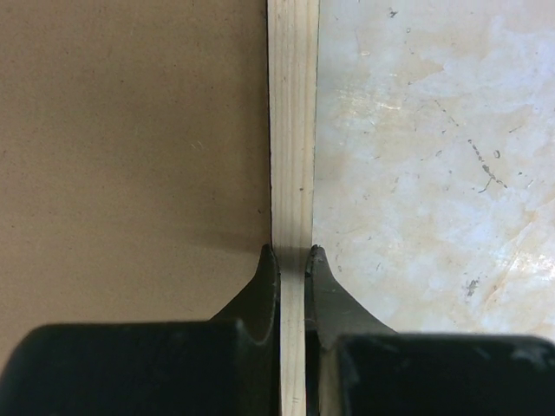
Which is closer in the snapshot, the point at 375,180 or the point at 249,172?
the point at 249,172

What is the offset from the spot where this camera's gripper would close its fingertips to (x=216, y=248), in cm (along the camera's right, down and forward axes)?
(-3.4, -0.2, 1.1)

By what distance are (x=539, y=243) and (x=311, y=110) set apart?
14.4cm

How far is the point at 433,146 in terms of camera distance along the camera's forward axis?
16.3 cm

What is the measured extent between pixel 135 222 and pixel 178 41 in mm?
72

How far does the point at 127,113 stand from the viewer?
0.447ft

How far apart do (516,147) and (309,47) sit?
110 millimetres

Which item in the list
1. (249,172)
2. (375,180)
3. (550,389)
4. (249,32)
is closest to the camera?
(550,389)

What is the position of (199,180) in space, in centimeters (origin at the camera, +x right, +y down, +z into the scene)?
(-3.0, -1.1, 14.6)

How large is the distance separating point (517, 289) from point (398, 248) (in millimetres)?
74

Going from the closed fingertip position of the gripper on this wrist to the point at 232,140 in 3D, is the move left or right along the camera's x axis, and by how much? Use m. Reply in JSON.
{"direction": "left", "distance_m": 0.024}

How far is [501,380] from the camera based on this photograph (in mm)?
30

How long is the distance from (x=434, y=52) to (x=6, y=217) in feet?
0.610

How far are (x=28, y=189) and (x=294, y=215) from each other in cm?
10.5

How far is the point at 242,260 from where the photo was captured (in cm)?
16.3

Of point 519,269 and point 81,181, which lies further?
point 519,269

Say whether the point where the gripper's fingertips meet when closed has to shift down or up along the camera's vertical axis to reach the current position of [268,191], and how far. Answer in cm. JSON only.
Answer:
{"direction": "up", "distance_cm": 2.6}

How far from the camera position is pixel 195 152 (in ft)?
0.462

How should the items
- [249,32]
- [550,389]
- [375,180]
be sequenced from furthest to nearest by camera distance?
1. [375,180]
2. [249,32]
3. [550,389]

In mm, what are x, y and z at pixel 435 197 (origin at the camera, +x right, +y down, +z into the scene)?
(75, -5, 173)

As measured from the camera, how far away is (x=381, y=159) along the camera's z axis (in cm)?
16.6

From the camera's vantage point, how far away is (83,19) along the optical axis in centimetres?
12.5

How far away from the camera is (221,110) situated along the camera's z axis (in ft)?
0.440

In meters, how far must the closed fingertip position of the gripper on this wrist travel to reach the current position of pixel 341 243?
0.043

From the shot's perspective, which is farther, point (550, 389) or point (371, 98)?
point (371, 98)

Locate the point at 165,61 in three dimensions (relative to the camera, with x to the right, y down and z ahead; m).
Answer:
(-0.038, -0.050, 0.128)

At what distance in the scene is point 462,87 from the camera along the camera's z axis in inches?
6.01
